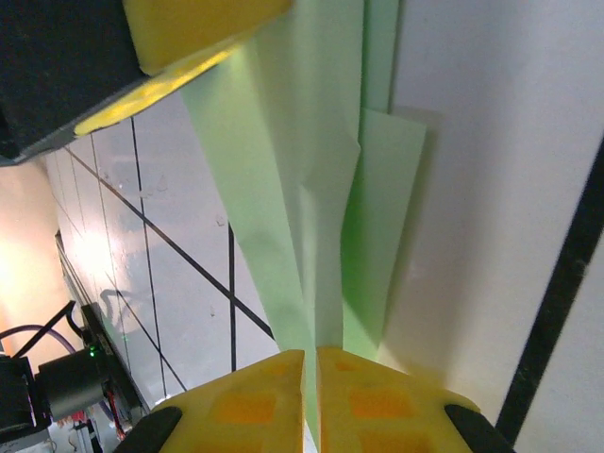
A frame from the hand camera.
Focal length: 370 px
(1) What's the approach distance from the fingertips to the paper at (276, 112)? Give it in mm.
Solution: roughly 23 millimetres
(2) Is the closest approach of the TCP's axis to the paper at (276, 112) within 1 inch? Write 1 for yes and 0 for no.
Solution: 0
